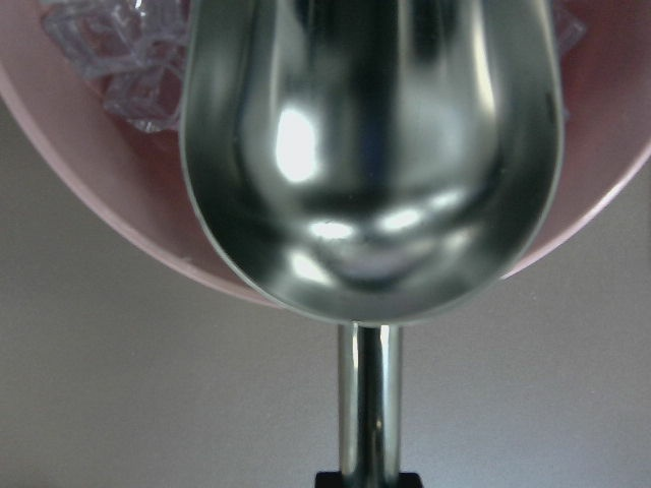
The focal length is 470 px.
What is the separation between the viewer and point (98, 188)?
13.3cm

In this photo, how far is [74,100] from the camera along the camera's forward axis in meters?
0.14

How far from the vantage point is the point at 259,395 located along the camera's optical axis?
0.25 meters

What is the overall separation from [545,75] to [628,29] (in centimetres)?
6.7

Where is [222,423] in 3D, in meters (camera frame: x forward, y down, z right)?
(0.254, 0.098, -0.056)

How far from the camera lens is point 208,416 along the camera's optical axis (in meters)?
0.25

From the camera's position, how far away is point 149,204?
148mm

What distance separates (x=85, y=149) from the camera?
138 mm

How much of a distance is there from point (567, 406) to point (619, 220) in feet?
0.38

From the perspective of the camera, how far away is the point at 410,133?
0.11 metres

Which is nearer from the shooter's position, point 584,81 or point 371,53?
point 371,53

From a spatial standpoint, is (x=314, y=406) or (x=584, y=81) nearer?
(x=584, y=81)

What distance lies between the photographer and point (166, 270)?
0.748ft

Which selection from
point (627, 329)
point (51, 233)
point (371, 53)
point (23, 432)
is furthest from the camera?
point (627, 329)

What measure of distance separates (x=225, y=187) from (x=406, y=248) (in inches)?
1.81

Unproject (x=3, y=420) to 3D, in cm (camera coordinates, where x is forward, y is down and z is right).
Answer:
(23.7, 9.0, -16.4)

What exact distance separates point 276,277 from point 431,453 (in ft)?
0.70

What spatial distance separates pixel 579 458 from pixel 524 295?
4.83 inches

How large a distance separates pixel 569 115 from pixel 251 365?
0.609 ft

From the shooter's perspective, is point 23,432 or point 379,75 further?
point 23,432

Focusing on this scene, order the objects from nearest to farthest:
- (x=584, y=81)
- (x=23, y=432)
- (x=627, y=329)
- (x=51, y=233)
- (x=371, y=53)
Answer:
(x=371, y=53) < (x=584, y=81) < (x=51, y=233) < (x=23, y=432) < (x=627, y=329)

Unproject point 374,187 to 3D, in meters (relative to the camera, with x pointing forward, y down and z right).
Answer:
(0.107, -0.013, 0.011)

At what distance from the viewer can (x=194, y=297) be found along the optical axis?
0.23 m
